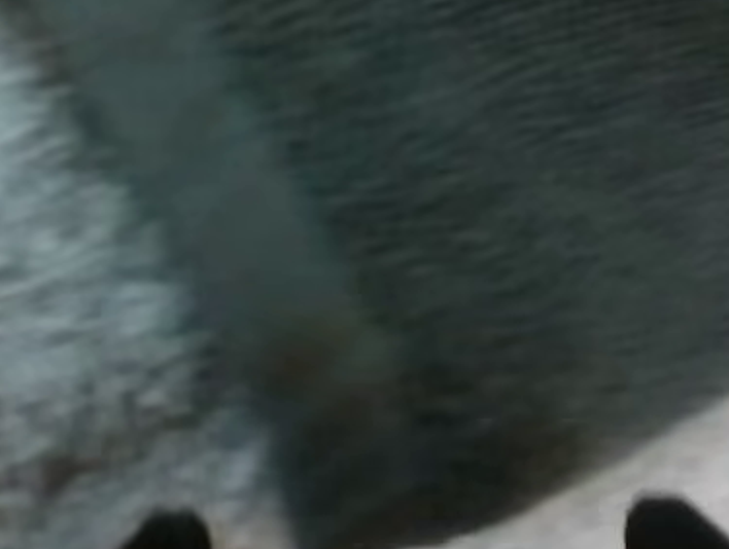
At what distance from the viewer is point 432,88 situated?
12.6 cm

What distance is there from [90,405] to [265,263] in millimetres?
22

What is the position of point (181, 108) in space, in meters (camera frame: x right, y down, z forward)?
(-0.017, -0.015, 0.110)

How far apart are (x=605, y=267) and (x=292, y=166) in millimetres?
49

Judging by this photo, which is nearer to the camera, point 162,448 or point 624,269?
point 162,448

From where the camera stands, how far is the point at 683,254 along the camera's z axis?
0.16 m

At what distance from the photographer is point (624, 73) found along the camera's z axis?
0.461 ft

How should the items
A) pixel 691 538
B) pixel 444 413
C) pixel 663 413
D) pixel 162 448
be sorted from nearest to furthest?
pixel 691 538 → pixel 162 448 → pixel 444 413 → pixel 663 413

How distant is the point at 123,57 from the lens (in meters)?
0.11

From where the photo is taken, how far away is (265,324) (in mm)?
123

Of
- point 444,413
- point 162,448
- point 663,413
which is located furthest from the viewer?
point 663,413

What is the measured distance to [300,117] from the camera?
118mm

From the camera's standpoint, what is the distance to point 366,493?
139 mm

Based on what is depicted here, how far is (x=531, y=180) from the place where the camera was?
13.8cm

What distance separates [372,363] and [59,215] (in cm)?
4.2

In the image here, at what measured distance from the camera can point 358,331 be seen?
0.427 feet

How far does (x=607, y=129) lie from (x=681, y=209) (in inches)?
0.75

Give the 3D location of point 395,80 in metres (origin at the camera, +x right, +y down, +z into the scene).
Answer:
(0.003, -0.020, 0.123)

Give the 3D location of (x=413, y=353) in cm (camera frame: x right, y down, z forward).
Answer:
(0.6, 0.9, 13.6)

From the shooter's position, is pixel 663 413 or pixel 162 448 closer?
pixel 162 448

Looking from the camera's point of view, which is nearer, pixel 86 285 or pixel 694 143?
pixel 86 285

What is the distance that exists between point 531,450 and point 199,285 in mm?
56

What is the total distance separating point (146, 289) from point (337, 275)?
0.072 feet
